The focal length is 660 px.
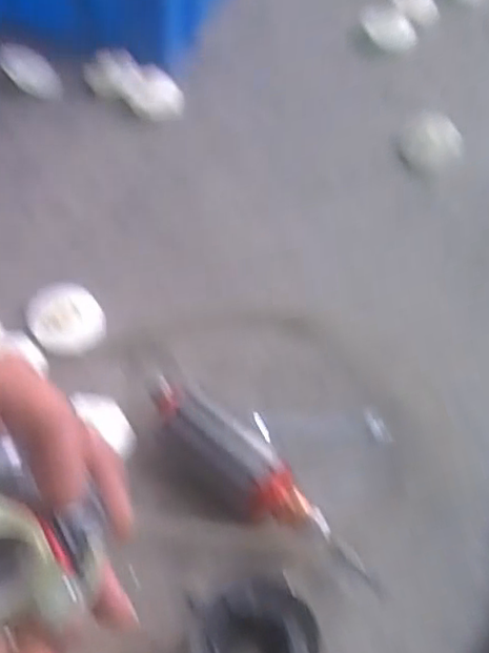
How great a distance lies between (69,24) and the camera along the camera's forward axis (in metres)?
0.77

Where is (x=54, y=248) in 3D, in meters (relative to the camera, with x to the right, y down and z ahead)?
(-0.177, -0.072, 0.617)

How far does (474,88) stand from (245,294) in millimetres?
353

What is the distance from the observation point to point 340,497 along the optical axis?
1.582ft

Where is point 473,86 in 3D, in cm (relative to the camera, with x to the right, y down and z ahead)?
(24.9, -26.1, 72.5)

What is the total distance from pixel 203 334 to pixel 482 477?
24.4 cm

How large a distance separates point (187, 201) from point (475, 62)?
0.38 metres

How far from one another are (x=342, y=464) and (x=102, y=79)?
461 millimetres

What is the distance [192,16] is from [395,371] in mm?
480

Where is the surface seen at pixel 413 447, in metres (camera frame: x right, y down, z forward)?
(0.131, 0.093, 0.511)

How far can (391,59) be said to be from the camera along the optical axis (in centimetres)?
75.5

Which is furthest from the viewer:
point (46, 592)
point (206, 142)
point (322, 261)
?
point (206, 142)

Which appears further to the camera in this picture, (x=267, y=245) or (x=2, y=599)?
(x=267, y=245)

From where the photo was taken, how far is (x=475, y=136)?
0.70 metres

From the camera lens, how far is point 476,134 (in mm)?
701

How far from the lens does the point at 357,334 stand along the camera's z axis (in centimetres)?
55.7

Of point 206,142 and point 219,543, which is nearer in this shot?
point 219,543

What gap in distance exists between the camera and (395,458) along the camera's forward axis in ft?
1.65

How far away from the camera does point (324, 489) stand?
0.48 m

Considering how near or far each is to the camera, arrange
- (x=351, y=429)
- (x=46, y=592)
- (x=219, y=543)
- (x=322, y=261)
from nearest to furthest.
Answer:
(x=46, y=592) < (x=219, y=543) < (x=351, y=429) < (x=322, y=261)

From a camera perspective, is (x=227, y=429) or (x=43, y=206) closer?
(x=227, y=429)

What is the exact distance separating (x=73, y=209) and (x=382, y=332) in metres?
0.31

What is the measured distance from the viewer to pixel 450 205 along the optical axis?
2.147ft
